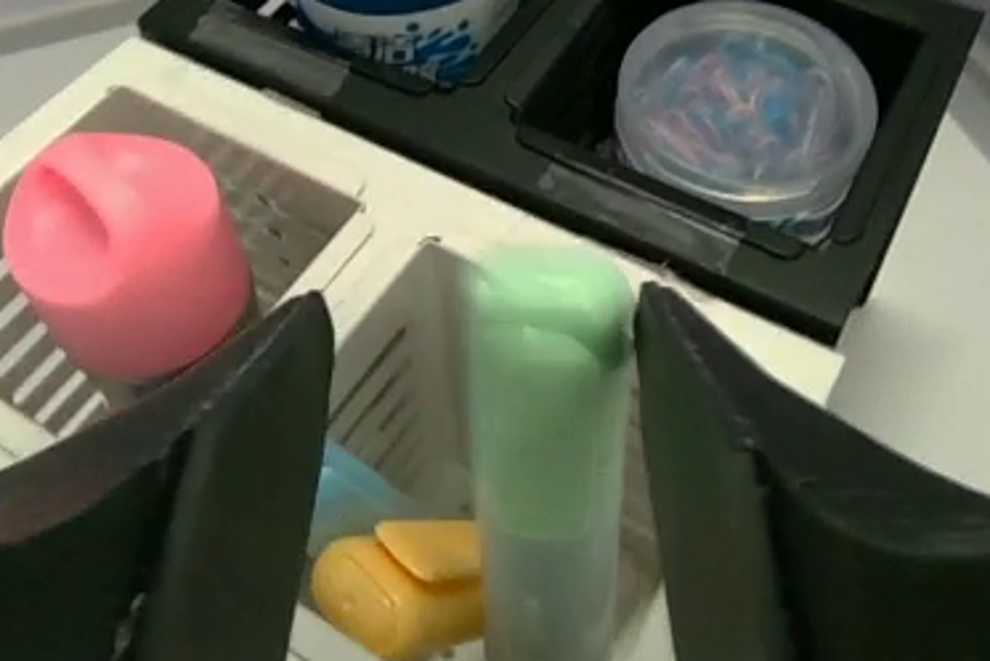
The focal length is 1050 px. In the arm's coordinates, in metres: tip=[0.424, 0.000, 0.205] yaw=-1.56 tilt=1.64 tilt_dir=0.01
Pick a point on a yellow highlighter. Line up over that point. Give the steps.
Yellow highlighter: pixel (402, 585)
Where the gripper would land: (480, 318)
Error right in the picture ≈ -0.017 m
Error up in the picture ≈ -0.017 m
Picture right, in the arm's axes = (cos(yaw), sin(yaw)) = (cos(-1.56), sin(-1.56)) = (0.011, -1.000)
Picture up, in the arm's axes = (-sin(yaw), cos(yaw)) = (1.000, 0.011)
Move = error right · picture right + error up · picture up = -0.017 · (0.011, -1.000) + (-0.017) · (1.000, 0.011) = (-0.017, 0.017) m
New position = tip + move = (0.424, 0.000) + (-0.017, 0.017) = (0.407, 0.017) m
Distance to move = √((-0.017)² + 0.017²) = 0.024 m
Lined up to begin with (within 0.02 m)? 0.024 ≥ 0.02, so no
